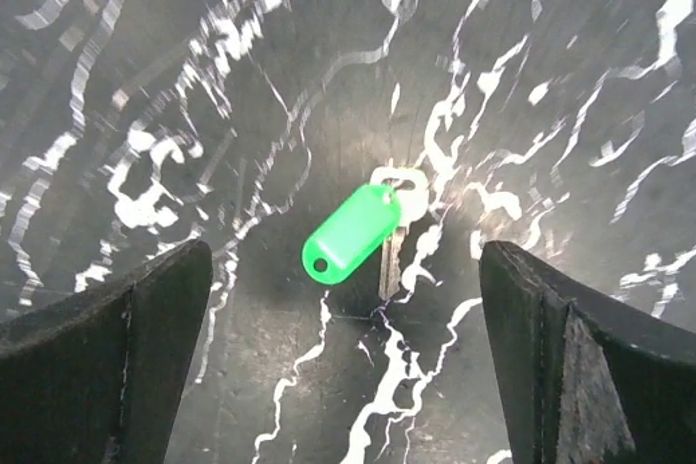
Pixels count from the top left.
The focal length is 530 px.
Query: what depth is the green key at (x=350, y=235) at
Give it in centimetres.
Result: 20.4
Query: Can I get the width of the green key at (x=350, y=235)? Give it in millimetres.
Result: 21
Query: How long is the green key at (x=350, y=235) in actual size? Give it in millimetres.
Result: 48
